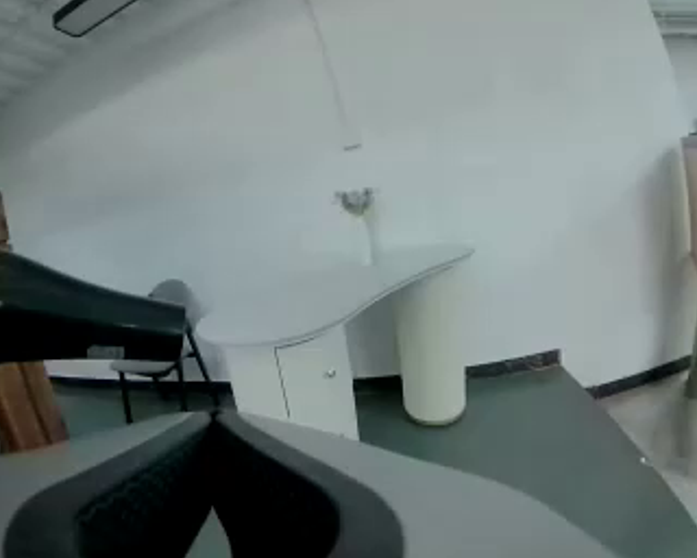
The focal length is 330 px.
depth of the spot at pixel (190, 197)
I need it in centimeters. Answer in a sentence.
The spot at pixel (190, 197) lies at roughly 166.6 centimeters from the camera.
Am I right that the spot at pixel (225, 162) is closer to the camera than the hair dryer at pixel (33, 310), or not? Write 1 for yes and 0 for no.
0
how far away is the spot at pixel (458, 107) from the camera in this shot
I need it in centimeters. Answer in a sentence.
The range from the camera to the spot at pixel (458, 107) is 154.7 centimeters.
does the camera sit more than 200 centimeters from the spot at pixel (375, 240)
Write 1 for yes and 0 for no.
0
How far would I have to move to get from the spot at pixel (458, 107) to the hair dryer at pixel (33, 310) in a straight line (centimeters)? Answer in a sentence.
Going straight from the spot at pixel (458, 107) to the hair dryer at pixel (33, 310) covers 179.4 centimeters.
